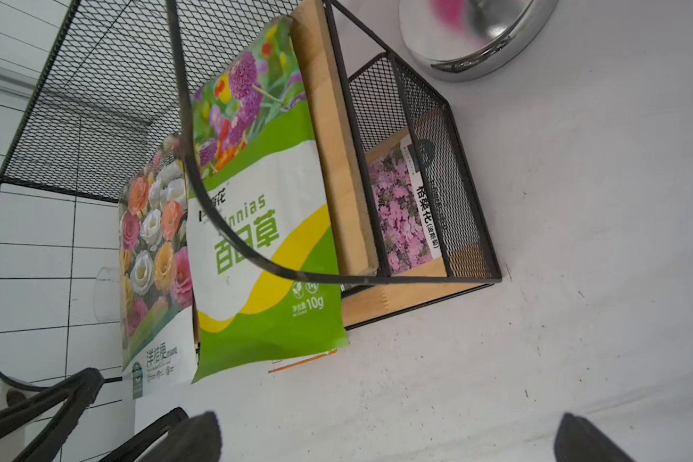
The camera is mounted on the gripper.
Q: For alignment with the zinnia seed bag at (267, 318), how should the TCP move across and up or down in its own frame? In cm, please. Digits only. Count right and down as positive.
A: [-6.4, 3.1]
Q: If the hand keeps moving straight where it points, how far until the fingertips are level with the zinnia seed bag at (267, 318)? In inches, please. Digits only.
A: 3.3
